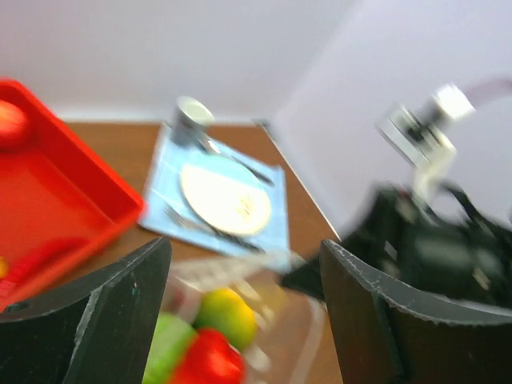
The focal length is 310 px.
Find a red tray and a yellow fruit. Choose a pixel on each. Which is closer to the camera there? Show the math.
Red tray: at (61, 192), depth: about 47.5 cm
Yellow fruit: at (225, 312), depth: about 33.3 cm
Compare the depths: 33.3 < 47.5
Answer: yellow fruit
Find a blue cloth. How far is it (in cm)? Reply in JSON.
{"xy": [170, 156], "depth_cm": 64.9}
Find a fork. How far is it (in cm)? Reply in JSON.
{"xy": [186, 223], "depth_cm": 56.9}
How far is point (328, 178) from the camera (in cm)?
88.5
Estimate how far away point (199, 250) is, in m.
0.558
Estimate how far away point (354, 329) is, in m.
0.095
